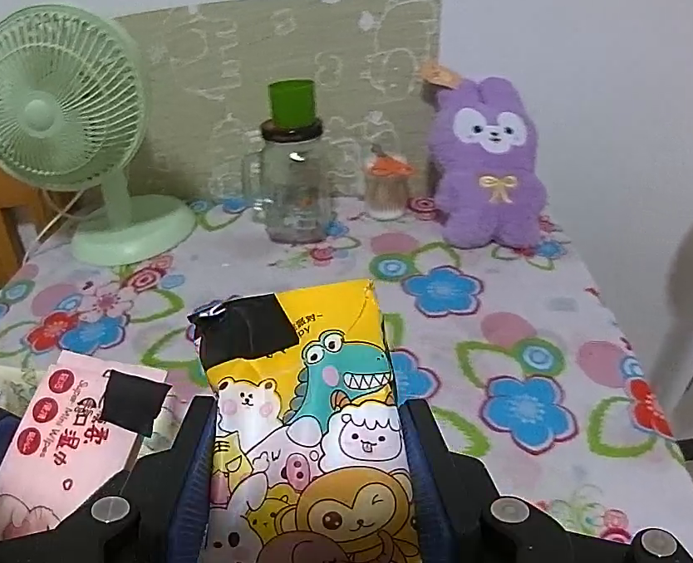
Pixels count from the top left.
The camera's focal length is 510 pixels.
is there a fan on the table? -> yes, there's a light green fan on the left side of the table.
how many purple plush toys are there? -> just one
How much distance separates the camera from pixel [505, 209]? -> 0.565 metres
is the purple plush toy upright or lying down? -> upright
